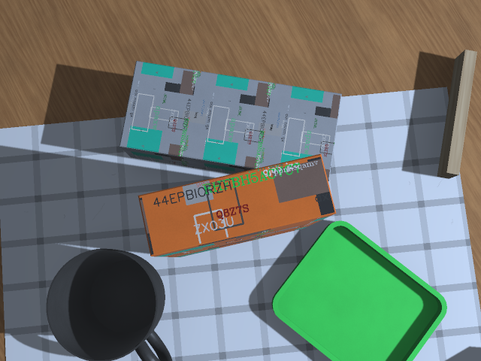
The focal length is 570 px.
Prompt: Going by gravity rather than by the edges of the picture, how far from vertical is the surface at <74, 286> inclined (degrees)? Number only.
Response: 5

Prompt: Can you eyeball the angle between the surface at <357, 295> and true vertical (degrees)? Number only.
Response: 90

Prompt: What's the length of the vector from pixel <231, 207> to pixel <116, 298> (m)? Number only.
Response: 0.22

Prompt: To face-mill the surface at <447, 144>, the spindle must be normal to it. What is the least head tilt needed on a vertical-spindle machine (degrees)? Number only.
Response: 89

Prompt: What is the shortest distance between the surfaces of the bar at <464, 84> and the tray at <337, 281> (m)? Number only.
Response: 0.09

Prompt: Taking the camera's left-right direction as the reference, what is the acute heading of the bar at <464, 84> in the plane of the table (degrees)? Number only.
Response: 79

